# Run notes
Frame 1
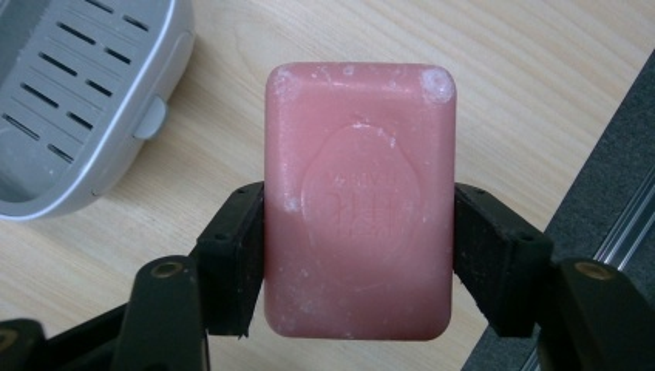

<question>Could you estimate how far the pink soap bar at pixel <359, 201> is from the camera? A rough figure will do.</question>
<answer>About 9 centimeters</answer>
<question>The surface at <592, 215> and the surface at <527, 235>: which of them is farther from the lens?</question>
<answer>The surface at <592, 215></answer>
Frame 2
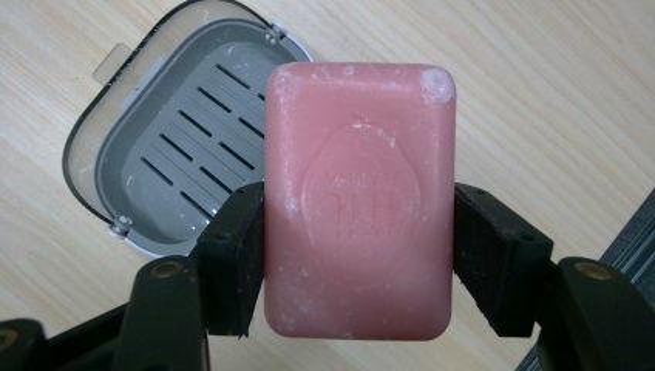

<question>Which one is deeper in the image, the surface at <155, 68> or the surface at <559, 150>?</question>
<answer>The surface at <559, 150></answer>
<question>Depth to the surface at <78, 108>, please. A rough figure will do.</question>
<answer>About 20 centimeters</answer>
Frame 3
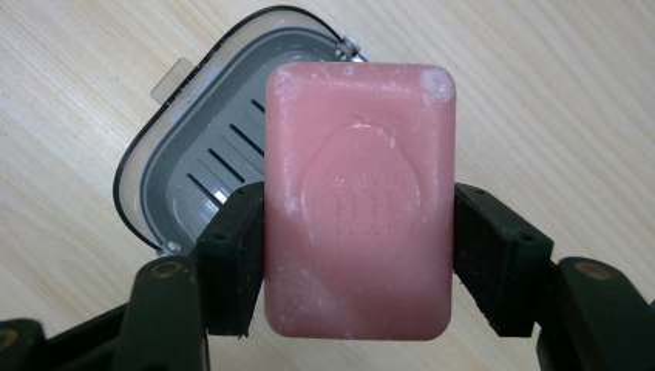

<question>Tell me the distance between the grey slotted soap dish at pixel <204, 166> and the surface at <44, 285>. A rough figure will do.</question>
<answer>About 12 centimeters</answer>
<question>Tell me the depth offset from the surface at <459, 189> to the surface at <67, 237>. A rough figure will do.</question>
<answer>About 10 centimeters</answer>
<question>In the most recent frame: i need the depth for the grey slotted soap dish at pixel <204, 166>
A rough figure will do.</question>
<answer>About 17 centimeters</answer>
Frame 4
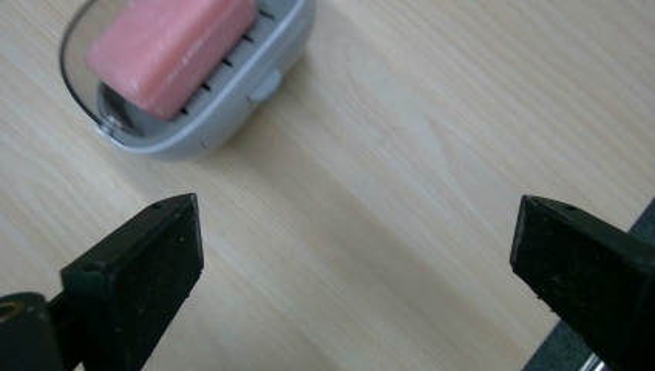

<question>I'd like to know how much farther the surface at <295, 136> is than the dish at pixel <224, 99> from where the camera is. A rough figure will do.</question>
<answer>About 5 centimeters</answer>
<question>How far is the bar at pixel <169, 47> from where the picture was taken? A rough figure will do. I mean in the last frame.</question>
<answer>About 15 centimeters</answer>
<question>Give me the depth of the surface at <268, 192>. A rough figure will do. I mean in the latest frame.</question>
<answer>About 20 centimeters</answer>
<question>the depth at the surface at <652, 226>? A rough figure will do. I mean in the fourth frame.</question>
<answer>About 22 centimeters</answer>
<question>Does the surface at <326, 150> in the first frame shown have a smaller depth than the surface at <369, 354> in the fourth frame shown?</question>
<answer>Yes</answer>
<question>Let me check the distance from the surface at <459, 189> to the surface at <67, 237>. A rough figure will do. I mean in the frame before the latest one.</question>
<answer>About 21 centimeters</answer>
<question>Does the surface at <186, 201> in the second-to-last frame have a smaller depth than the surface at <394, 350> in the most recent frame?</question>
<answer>Yes</answer>
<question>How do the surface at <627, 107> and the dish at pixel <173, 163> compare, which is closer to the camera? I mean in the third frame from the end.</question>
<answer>The dish at pixel <173, 163></answer>
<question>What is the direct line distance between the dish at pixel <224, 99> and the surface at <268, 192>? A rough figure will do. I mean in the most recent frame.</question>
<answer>About 7 centimeters</answer>
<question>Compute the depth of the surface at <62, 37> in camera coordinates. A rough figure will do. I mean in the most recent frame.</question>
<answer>About 21 centimeters</answer>
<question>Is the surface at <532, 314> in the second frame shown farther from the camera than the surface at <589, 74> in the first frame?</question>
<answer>No</answer>
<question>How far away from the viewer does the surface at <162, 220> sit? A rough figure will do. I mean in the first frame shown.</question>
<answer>About 18 centimeters</answer>
